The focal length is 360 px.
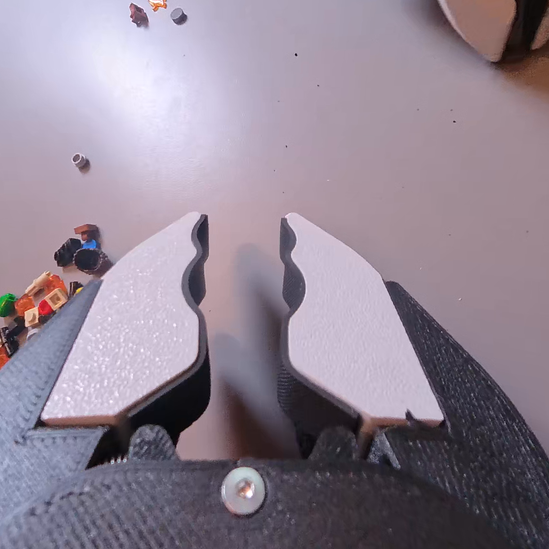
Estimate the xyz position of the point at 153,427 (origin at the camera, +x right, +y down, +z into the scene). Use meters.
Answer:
(-0.021, 0.025, 0.061)

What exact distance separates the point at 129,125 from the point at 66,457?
0.586 ft

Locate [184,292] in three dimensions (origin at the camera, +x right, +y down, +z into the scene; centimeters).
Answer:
(-2.3, 0.4, 8.9)

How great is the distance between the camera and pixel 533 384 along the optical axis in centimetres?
12.9

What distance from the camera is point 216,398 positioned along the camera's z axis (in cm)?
15.0

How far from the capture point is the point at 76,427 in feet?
0.202

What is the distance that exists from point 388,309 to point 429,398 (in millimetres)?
23

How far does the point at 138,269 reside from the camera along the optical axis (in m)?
0.095

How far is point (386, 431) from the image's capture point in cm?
6.6

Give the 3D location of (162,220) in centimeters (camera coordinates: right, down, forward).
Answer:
(-5.7, -2.7, 17.2)

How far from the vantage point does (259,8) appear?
183 millimetres

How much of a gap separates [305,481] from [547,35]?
0.174m

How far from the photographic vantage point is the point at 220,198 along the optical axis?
167 millimetres

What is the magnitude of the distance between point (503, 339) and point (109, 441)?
5.00 inches

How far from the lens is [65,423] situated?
0.062 metres

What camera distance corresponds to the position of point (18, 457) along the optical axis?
0.056 m
